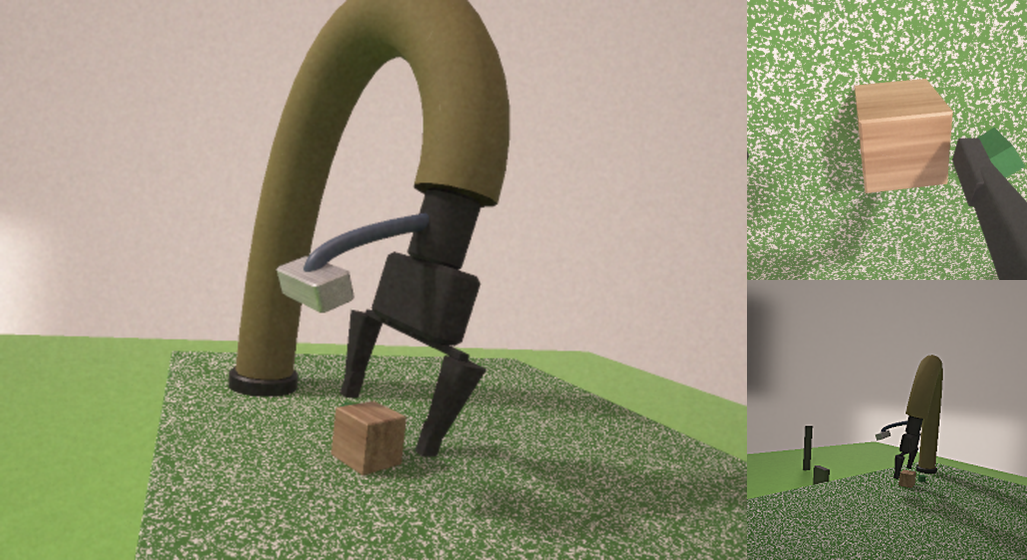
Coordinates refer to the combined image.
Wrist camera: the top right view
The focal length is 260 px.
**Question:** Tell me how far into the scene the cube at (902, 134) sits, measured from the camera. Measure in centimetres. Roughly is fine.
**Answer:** 14 centimetres

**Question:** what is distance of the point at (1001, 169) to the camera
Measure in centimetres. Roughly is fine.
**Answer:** 20 centimetres

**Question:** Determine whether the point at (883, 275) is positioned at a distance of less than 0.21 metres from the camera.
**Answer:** no

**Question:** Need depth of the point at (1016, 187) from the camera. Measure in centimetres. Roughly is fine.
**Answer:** 24 centimetres

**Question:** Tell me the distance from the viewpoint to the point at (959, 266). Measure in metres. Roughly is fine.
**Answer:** 0.29 metres

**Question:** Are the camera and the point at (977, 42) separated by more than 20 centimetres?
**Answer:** no

